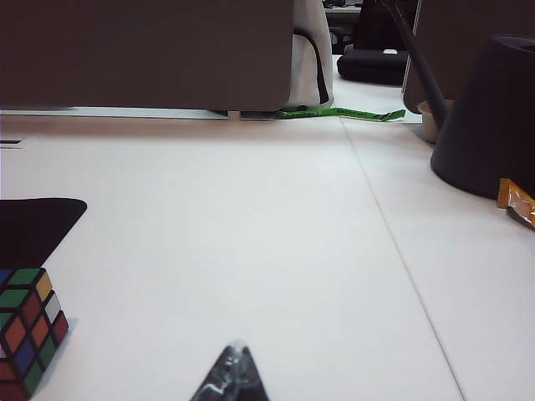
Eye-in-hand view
| depth at the cube seen at x=34, y=326 | 9.5 inches |
| the cube seen at x=34, y=326 left/right of gripper | left |
